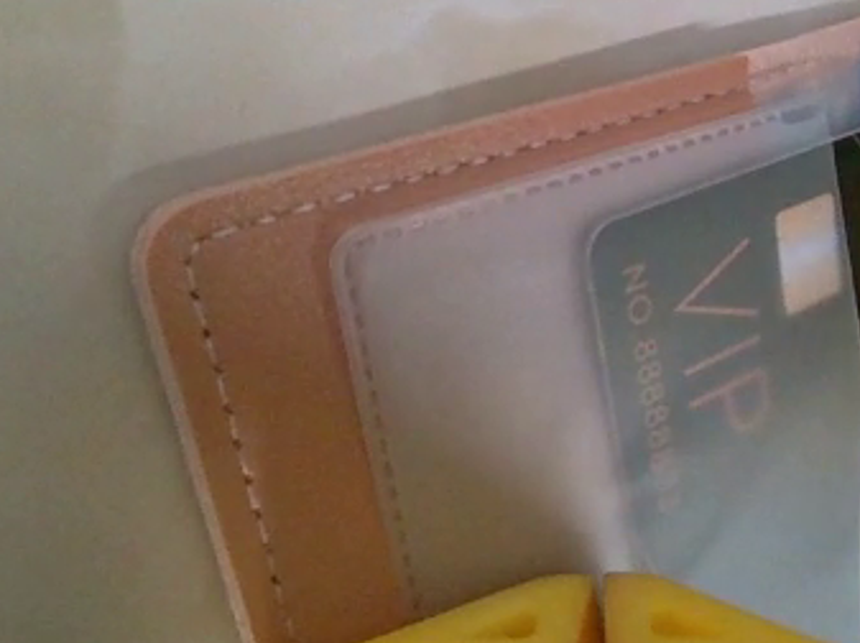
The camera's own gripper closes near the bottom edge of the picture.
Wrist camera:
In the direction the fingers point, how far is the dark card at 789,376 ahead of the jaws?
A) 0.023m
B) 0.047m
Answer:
A
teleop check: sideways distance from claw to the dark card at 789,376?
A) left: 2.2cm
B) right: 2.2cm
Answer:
B
